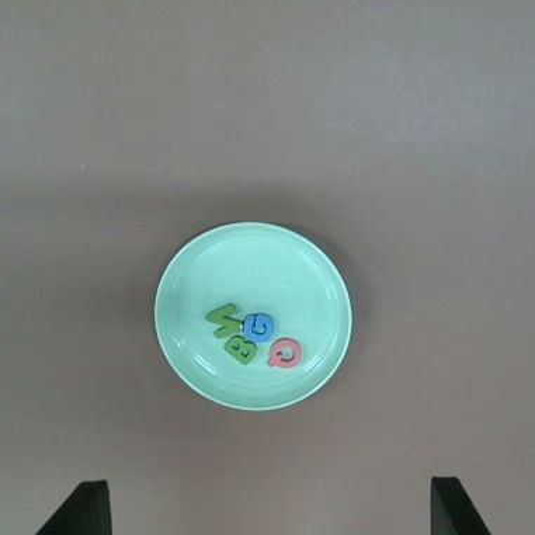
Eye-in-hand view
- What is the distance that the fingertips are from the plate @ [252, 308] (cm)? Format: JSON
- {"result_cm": 40.6}
